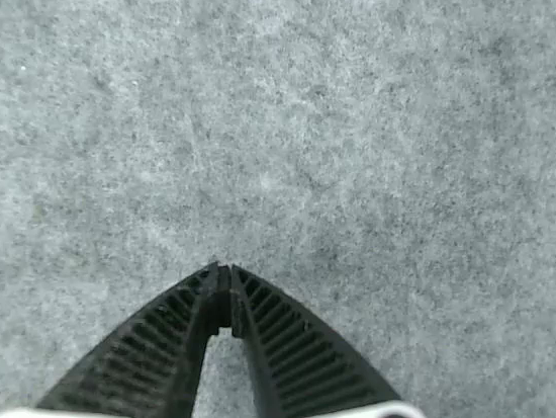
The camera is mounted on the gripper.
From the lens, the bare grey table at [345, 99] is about 15.9 cm away.
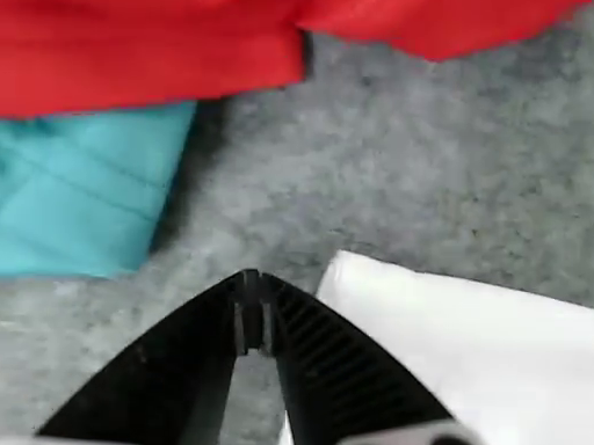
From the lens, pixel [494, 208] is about 13.2 cm away.
